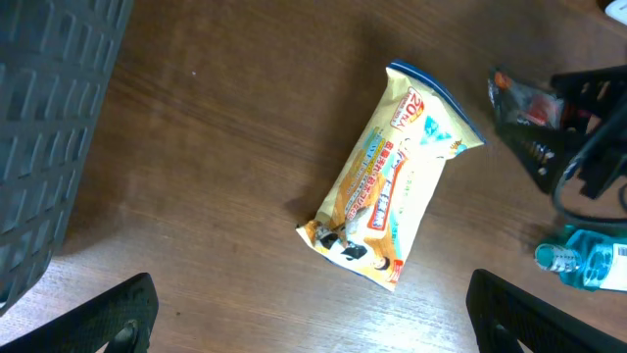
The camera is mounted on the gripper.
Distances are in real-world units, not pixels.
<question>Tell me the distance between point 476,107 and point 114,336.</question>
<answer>It's about 38.2 centimetres.</answer>
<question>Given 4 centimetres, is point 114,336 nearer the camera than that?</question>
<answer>nope</answer>
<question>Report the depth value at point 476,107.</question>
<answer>That's 35.7 centimetres.</answer>
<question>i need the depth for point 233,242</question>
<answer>Looks like 33.5 centimetres.</answer>
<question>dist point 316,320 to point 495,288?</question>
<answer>approx 31.7 centimetres</answer>
